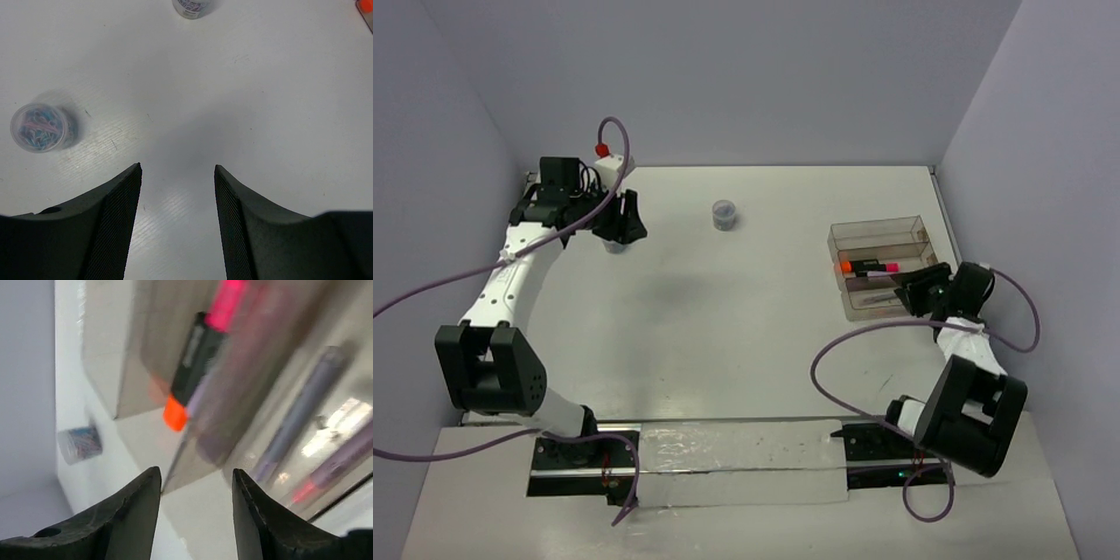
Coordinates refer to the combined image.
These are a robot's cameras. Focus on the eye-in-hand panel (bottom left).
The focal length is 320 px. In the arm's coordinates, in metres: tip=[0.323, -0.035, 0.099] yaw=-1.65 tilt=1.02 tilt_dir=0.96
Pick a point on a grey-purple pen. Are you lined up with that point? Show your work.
Grey-purple pen: pixel (306, 409)
Where the gripper would land if lowered straight down: (306, 434)
Gap right in the image ~ -0.002 m
Gap up in the image ~ 0.016 m
Image right, in the arm's axes = (cos(yaw), sin(yaw)) = (cos(-1.65), sin(-1.65)) = (-0.079, -0.997)
Image up, in the arm's axes = (-sin(yaw), cos(yaw)) = (0.997, -0.079)
Move = gap right * image right + gap up * image up = -0.002 * (-0.079, -0.997) + 0.016 * (0.997, -0.079) = (0.016, 0.001) m
New position = tip + move = (0.323, -0.035) + (0.016, 0.001) = (0.339, -0.034) m
Distance to move = sqrt(0.016**2 + 0.001**2) = 0.016 m
Lined up (within 0.02 m)? 0.016 < 0.02, so yes
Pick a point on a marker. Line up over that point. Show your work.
Marker: pixel (194, 364)
Where the gripper would land if lowered straight down: (306, 434)
Gap right in the image ~ -0.088 m
Gap up in the image ~ 0.029 m
Image right, in the arm's axes = (cos(yaw), sin(yaw)) = (cos(-1.65), sin(-1.65)) = (-0.079, -0.997)
Image up, in the arm's axes = (-sin(yaw), cos(yaw)) = (0.997, -0.079)
Move = gap right * image right + gap up * image up = -0.088 * (-0.079, -0.997) + 0.029 * (0.997, -0.079) = (0.036, 0.085) m
New position = tip + move = (0.323, -0.035) + (0.036, 0.085) = (0.359, 0.050) m
Distance to move = sqrt(0.036**2 + 0.085**2) = 0.092 m
Lined up to begin with (within 0.02 m)? 0.092 >= 0.02, so no
